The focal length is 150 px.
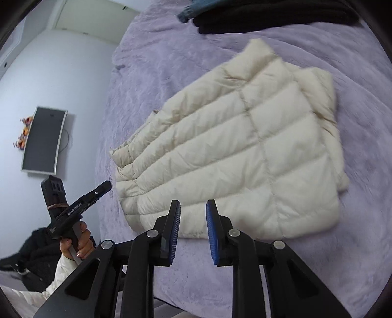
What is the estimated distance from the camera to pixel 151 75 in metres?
0.444

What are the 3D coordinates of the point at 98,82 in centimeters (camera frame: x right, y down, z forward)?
(-121.9, -108.0, 143.5)

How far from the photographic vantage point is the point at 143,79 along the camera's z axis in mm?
486

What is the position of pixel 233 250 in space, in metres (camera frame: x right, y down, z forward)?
(0.021, 0.045, 0.068)

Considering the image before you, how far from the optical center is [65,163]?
42.96 inches

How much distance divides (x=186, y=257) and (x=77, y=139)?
5.285 feet

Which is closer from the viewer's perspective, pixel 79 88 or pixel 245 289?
pixel 245 289

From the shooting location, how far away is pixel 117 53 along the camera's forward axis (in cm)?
66.1

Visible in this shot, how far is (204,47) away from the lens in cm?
26.8

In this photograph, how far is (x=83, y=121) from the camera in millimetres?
1279

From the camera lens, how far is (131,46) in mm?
604

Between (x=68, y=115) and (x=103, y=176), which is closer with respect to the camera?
(x=103, y=176)

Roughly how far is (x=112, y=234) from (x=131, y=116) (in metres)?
0.493

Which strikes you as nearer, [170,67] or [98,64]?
[170,67]

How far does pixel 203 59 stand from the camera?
26.6 cm

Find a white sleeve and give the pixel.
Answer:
(63,272)

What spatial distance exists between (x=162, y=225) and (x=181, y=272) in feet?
0.663

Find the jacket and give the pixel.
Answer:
[233,151]

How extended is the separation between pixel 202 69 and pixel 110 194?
1.826 feet
